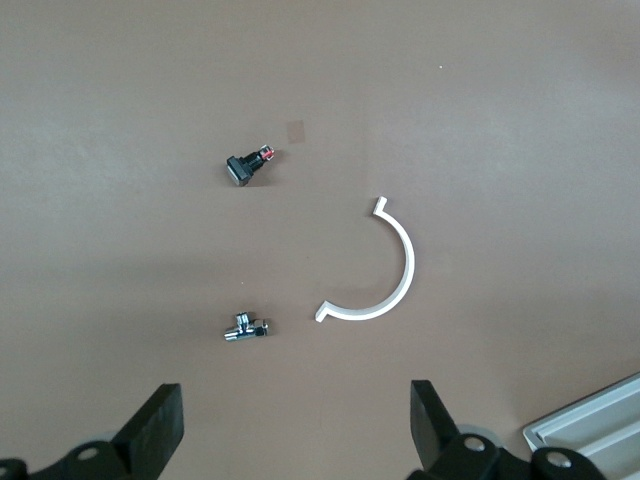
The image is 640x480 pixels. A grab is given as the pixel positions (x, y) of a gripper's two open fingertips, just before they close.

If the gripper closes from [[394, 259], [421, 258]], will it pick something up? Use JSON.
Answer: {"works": true}

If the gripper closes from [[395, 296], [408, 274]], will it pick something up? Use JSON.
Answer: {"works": false, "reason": "too_narrow"}

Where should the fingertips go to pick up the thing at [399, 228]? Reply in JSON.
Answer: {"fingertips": [[391, 281], [410, 292]]}

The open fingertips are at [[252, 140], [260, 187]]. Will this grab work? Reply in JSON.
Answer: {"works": true}

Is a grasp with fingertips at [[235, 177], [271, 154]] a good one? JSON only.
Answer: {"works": false, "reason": "slips"}

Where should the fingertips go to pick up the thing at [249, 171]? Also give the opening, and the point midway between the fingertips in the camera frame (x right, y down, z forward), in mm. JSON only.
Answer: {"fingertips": [[248, 147], [262, 182]], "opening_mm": 50, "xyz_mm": [-93, -108, 529]}

